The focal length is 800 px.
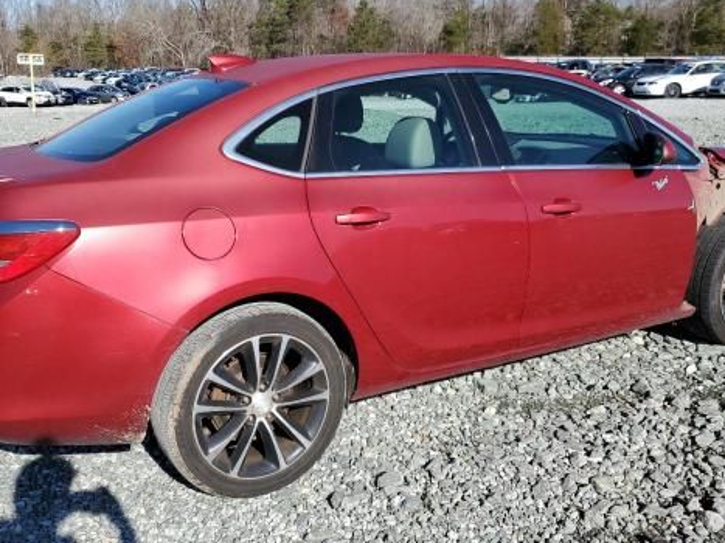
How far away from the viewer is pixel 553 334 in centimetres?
385

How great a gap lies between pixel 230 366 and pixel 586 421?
1.76m

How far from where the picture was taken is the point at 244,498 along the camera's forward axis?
3119 millimetres

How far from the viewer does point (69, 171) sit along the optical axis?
289 centimetres

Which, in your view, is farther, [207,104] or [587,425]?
[587,425]

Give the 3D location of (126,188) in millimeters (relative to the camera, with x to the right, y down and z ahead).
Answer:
(-833, -293, 2814)

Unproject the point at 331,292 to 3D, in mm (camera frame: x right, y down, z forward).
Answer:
(-120, 81, 3102)

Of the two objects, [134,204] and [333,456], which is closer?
[134,204]

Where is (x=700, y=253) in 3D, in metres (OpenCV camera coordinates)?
(1.82, -0.10, 4.35)

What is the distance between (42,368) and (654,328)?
3.71 meters

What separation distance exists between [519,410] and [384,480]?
915mm

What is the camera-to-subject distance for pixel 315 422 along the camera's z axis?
3.19 m

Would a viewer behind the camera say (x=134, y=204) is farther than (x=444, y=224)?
No

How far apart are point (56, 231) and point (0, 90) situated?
5284 cm

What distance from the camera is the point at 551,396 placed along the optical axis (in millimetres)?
4048

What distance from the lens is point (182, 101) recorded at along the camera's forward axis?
132 inches

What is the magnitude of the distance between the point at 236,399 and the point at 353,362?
1.78 feet

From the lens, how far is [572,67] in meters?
54.2

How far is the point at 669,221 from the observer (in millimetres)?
4087

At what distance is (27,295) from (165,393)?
0.59m

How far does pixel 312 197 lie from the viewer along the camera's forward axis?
3.07 meters
